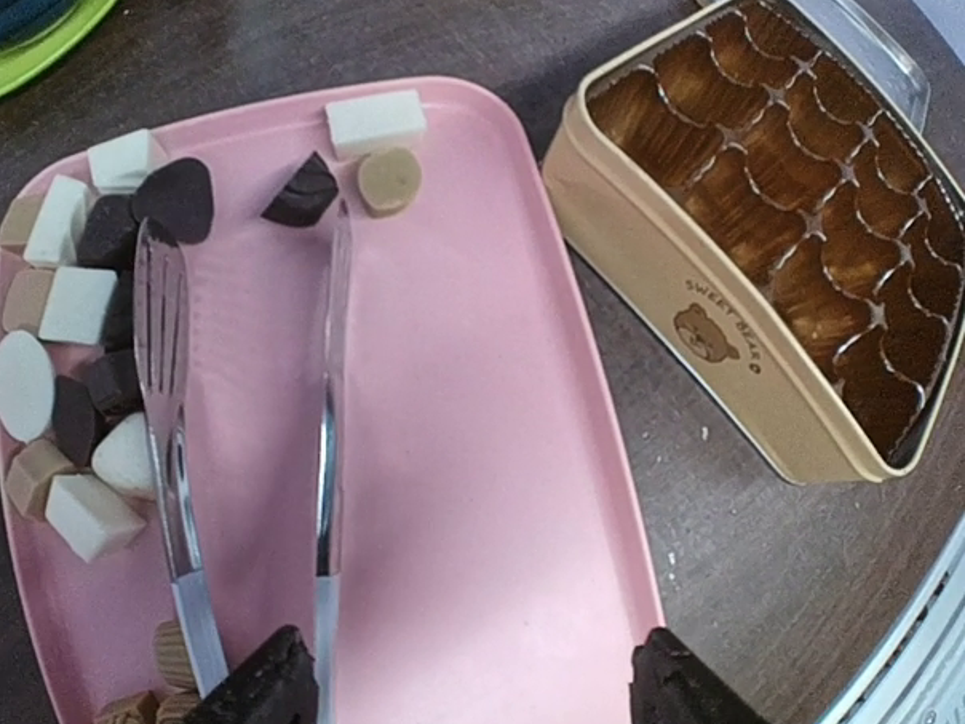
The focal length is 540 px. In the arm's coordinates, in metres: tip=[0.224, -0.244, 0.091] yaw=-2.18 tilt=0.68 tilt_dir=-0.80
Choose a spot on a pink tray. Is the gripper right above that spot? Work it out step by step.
Pink tray: pixel (502, 600)
Where the gripper would land: (437, 595)
Gap right in the picture ~ 0.023 m
Gap up in the picture ~ -0.003 m
Picture right, in the arm's axes = (cos(yaw), sin(yaw)) = (cos(-2.18), sin(-2.18)) = (-0.572, -0.820)
Picture up, in the arm's axes = (-sin(yaw), cos(yaw)) = (0.820, -0.572)
Move = gap right * picture right + gap up * picture up = 0.023 * (-0.572, -0.820) + (-0.003) * (0.820, -0.572) = (-0.016, -0.017) m
Goal = tip + move = (0.224, -0.244) + (-0.016, -0.017) = (0.208, -0.261) m
Length of the move = sqrt((-0.016)**2 + (-0.017)**2) = 0.023 m
Lined up (within 0.02 m)? 0.023 >= 0.02, so no
